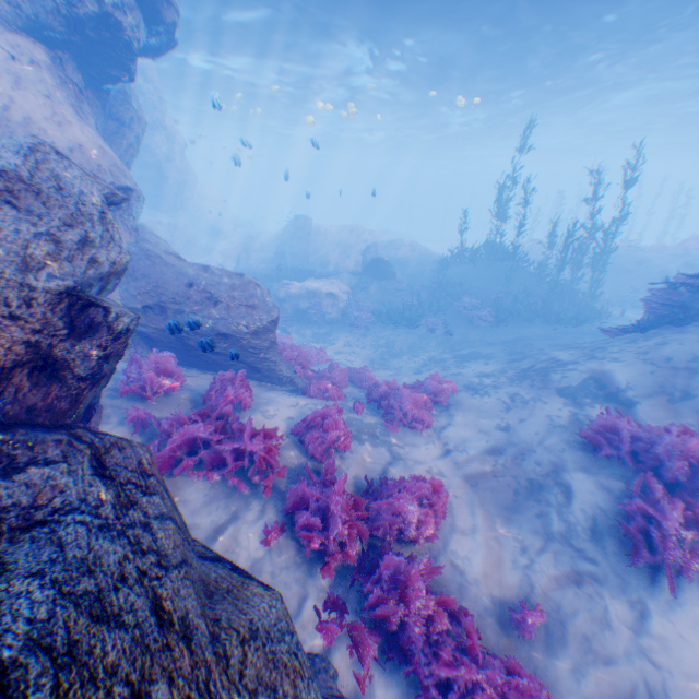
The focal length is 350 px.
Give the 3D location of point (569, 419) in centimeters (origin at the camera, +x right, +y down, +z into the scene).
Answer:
(486, 156, 771)

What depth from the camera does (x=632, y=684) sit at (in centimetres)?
415

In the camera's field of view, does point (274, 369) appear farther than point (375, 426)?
Yes

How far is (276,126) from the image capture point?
40062 mm

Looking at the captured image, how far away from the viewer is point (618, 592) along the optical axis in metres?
4.98

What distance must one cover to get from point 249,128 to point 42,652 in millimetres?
50270

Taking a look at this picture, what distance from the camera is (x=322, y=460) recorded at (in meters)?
6.33

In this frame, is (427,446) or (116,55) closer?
(427,446)

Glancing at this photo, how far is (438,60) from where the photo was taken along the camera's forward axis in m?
20.4

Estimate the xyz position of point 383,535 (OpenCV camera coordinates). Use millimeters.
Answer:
(538, 2912, 5465)

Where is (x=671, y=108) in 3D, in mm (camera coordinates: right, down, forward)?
(25237, -18895, 27422)

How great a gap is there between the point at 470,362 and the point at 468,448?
20.1 ft

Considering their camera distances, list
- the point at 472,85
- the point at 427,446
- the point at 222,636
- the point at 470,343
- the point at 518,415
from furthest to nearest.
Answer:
the point at 472,85 > the point at 470,343 > the point at 518,415 > the point at 427,446 > the point at 222,636

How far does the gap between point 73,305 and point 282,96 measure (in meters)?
32.4

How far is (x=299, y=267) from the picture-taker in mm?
21250

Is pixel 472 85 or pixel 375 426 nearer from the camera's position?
pixel 375 426

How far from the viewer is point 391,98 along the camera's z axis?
92.0ft

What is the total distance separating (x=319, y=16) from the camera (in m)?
16.2

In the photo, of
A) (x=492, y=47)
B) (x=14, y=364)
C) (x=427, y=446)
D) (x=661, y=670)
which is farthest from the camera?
(x=492, y=47)

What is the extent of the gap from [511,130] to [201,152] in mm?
47281

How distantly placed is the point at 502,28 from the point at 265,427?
21327 millimetres

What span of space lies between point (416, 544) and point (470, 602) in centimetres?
102

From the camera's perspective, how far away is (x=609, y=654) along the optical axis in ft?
14.4
